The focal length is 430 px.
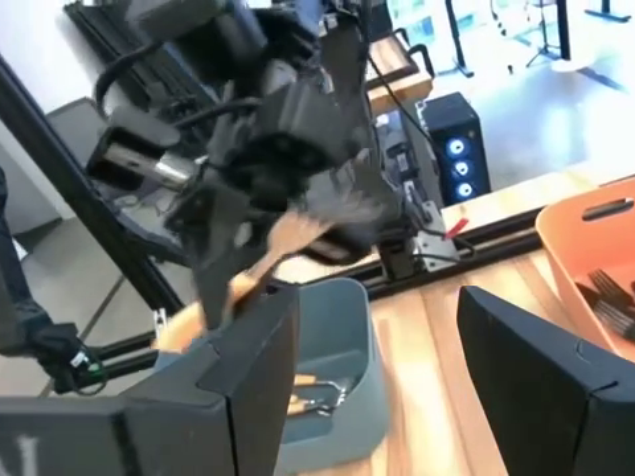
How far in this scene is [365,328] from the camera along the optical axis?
21.67 inches

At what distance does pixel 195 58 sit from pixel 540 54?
4.027 meters

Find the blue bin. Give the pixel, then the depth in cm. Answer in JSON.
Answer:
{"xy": [348, 347], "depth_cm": 57.5}

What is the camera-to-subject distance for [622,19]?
357.8 cm

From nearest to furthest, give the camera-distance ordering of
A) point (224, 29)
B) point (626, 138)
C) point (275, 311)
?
point (275, 311)
point (224, 29)
point (626, 138)

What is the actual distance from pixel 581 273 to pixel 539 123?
2532 millimetres

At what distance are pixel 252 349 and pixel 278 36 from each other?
0.970 feet

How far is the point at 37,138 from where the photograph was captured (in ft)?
1.754

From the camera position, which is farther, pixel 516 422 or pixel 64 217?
pixel 64 217

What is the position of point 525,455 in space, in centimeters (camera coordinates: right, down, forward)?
(3.8, 4.0, 7.5)

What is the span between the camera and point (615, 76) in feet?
9.125

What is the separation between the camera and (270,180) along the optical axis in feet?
0.835

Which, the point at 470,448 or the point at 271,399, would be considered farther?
the point at 470,448

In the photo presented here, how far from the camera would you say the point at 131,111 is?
0.221m

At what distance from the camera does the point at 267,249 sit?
0.248 meters

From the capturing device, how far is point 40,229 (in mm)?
4293

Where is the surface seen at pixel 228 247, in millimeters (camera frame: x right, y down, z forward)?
(-48, 5, 237)

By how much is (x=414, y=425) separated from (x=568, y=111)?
2832 millimetres
